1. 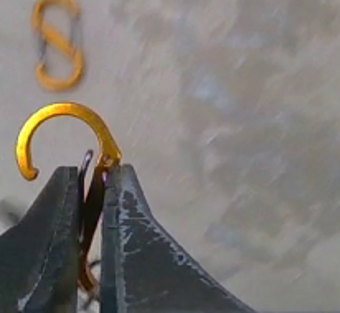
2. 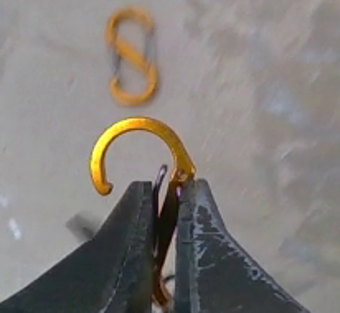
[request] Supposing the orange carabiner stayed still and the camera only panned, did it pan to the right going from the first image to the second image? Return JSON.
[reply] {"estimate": "no"}
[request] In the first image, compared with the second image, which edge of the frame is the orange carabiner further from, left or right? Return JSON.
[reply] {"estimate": "right"}
